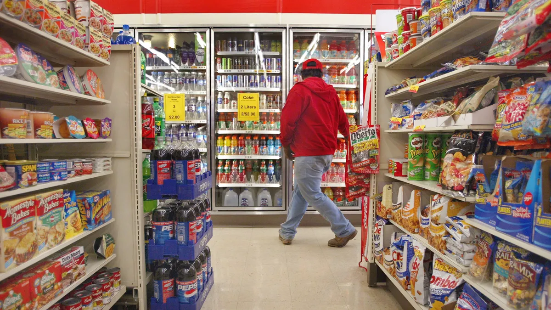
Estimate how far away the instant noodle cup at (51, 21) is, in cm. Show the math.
Edges: (53, 2), (49, 34)
Actual size ≈ 15.1 cm
Size in pixels = sqrt((53 - 49)^2 + (34 - 2)^2) = 32 px
Focal length ≈ 330 px
Depth = focal length * actual size / size in pixels = 330 * 15.1 / 32 = 155.7 cm
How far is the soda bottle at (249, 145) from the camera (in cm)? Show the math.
Edges: (248, 134), (248, 155)
Actual size ≈ 28.0 cm
Size in pixels = 155 - 134 = 21 px
Depth = focal length * actual size / size in pixels = 330 * 28.0 / 21 = 440.0 cm
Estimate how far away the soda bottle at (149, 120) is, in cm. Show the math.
Edges: (146, 97), (146, 149)
Actual size ≈ 35.8 cm
Size in pixels = 149 - 97 = 52 px
Depth = focal length * actual size / size in pixels = 330 * 35.8 / 52 = 227.2 cm
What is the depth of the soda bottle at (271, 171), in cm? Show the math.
Edges: (270, 159), (271, 183)
Actual size ≈ 32.3 cm
Size in pixels = sqrt((271 - 270)^2 + (183 - 159)^2) = 24 px
Depth = focal length * actual size / size in pixels = 330 * 32.3 / 24 = 444.1 cm
